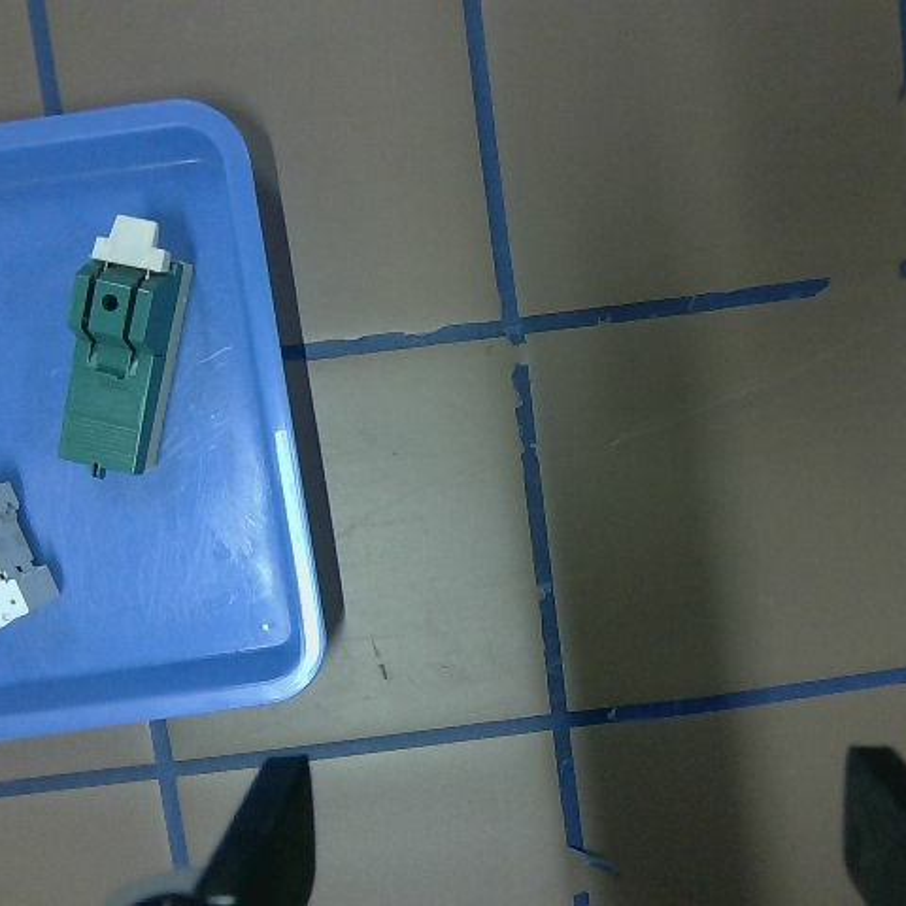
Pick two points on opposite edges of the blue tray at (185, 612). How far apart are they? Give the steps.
Actual size: about 33.5 cm
Edges: (32, 121), (115, 723)
Size in the image = sqrt((115 - 32)^2 + (723 - 121)^2) = 608 px
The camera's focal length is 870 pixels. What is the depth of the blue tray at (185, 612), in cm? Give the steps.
Depth = focal length * actual size / size in the image = 870 * 33.5 / 608 = 47.9 cm
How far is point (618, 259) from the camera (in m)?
0.503
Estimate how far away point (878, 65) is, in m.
0.495
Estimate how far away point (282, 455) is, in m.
0.488
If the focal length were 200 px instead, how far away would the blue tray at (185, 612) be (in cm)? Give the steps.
Depth = focal length * actual size / size in the image = 200 * 33.5 / 608 = 11.0 cm
